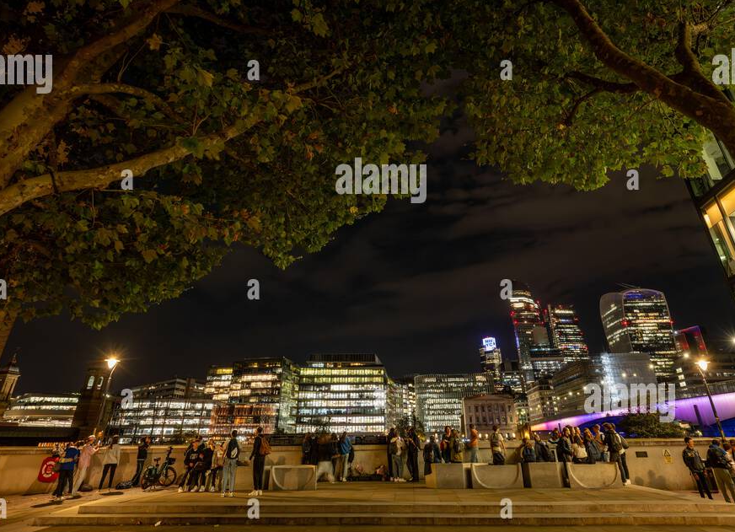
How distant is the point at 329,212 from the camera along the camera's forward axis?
11.8 m

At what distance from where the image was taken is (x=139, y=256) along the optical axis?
35.2ft

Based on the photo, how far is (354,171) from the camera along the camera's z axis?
10.3 metres

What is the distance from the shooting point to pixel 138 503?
10.4 m

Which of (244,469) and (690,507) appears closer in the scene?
(690,507)

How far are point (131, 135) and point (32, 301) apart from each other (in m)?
5.08

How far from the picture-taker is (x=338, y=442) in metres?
17.8

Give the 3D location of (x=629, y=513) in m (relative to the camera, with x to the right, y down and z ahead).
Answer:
(5.35, 4.93, 9.12)

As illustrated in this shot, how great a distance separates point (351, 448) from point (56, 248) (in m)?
12.4

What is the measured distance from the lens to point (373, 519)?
365 inches

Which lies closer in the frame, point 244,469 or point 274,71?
point 274,71

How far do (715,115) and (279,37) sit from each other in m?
8.19

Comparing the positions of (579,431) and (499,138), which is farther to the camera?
(579,431)

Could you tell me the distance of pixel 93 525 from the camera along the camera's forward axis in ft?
31.2

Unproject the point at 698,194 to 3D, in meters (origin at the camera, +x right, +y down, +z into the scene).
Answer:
(19.19, -4.30, 23.64)

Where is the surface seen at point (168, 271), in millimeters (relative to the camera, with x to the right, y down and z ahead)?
(-5090, 46, 11169)

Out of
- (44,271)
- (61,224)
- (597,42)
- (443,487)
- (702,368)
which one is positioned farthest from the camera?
(702,368)

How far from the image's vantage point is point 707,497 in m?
12.3

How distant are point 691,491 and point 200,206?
56.1ft

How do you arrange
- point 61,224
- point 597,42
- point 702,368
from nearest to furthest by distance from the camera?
point 597,42, point 61,224, point 702,368

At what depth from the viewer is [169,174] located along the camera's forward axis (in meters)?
11.1

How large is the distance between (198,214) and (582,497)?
11.1m

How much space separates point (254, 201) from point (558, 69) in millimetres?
8048
